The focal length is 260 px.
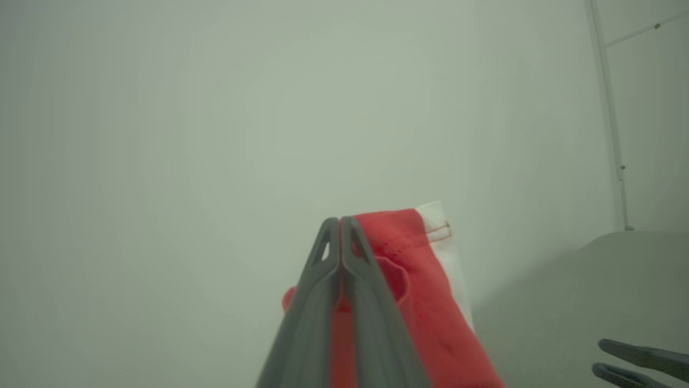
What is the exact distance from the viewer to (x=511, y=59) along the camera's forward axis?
0.761 m

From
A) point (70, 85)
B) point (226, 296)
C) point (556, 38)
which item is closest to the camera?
point (70, 85)

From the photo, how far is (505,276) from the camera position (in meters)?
0.776

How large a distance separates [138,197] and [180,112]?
0.156 meters

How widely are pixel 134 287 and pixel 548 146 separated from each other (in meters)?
1.161

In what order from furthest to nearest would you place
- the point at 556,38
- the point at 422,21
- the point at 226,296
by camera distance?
1. the point at 556,38
2. the point at 422,21
3. the point at 226,296

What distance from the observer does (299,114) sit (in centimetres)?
52.5

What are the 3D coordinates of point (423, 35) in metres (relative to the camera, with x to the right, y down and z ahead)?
(0.193, -0.362, 0.627)

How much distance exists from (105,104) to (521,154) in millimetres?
1005

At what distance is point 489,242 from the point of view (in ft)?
2.428

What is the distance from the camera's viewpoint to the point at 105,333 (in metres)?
0.405

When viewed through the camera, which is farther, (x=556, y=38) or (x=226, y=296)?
(x=556, y=38)

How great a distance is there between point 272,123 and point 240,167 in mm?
103

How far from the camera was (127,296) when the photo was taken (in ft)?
1.377

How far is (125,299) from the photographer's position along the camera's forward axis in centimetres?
41.8

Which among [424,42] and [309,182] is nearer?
[309,182]

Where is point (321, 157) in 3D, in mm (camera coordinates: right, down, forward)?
(-44, -62, 553)

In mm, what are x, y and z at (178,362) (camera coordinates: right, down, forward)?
(-285, 307, 450)

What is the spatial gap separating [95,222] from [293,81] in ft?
1.334

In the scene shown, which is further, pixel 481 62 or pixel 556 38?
pixel 556 38

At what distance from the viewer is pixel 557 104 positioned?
0.884 metres

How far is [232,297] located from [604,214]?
1.394m

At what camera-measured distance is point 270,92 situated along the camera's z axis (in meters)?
0.497
